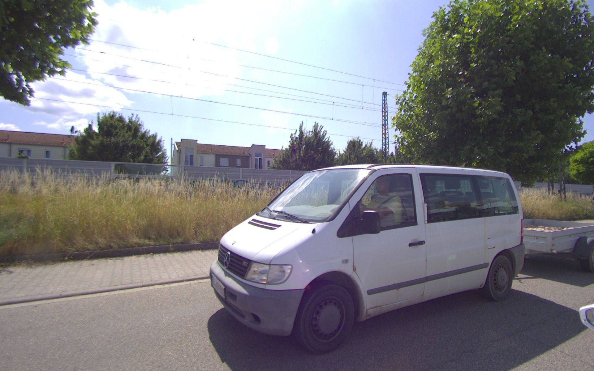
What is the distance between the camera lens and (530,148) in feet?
36.7

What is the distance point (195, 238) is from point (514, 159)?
12.1m

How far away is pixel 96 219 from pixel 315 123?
3089cm

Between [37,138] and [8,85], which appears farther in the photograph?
[37,138]

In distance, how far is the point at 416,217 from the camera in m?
3.24

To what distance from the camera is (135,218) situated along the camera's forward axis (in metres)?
7.59

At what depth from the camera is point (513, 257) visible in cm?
460

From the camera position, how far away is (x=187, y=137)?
4404 centimetres

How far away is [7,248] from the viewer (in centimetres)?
595

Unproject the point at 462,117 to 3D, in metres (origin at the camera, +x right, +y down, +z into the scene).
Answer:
(5.85, -2.43, 10.88)

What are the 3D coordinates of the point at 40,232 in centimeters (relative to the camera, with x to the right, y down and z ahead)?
(-535, 88, 628)

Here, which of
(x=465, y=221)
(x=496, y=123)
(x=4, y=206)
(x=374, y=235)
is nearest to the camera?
(x=374, y=235)

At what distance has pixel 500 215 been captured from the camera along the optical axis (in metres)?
4.36

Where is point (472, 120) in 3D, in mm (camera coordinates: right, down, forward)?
(6100, -2268, 10695)

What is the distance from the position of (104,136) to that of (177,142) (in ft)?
74.6

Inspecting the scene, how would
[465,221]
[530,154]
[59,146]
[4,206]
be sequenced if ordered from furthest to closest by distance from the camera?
[59,146]
[530,154]
[4,206]
[465,221]

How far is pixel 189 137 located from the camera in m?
44.2

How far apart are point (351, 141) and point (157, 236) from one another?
34351mm

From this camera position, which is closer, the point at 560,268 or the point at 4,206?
the point at 560,268

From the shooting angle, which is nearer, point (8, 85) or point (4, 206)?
point (8, 85)

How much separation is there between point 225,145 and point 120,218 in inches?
1848

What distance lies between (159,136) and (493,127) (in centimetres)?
2735

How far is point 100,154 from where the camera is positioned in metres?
24.3
